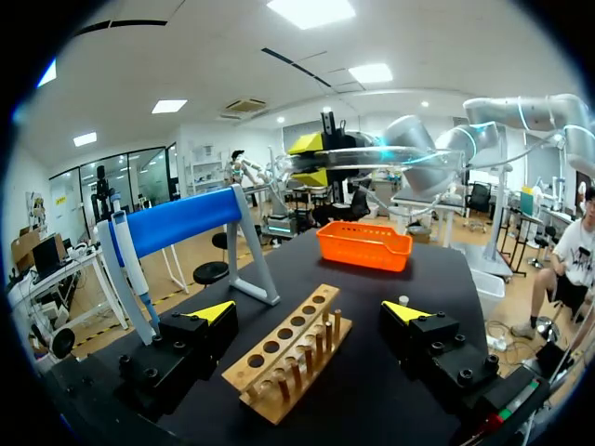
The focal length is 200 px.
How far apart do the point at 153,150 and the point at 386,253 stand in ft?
20.19

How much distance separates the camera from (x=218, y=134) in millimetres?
4325

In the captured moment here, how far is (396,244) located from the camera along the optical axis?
61.8 centimetres

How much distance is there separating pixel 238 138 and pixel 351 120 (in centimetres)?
318.6

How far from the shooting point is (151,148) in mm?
3829

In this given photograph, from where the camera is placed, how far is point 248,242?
0.41 m

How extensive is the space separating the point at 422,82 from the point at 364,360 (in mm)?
3876

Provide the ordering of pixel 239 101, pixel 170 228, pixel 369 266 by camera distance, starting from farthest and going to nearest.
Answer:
1. pixel 239 101
2. pixel 369 266
3. pixel 170 228

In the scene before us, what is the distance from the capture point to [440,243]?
2.28 metres

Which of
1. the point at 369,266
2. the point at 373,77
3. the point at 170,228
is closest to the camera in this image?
the point at 170,228

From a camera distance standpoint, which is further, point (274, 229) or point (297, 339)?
point (274, 229)

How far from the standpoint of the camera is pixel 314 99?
348.8 cm

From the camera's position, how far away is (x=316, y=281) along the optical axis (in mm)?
524

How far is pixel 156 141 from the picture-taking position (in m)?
3.87

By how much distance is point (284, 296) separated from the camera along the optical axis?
463 mm

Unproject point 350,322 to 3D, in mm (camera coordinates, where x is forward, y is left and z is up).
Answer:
(349, -84, -175)

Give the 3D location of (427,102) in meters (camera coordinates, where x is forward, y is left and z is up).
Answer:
(2.940, -2.547, 2.770)

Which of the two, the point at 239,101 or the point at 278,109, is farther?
the point at 278,109

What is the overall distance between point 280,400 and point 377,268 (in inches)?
17.81

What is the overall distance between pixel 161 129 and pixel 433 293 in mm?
5662

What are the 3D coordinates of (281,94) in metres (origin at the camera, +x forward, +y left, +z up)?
(3.154, 0.512, 2.712)

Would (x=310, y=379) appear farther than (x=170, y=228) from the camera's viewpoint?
No

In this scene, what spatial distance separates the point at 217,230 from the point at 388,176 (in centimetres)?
359.8
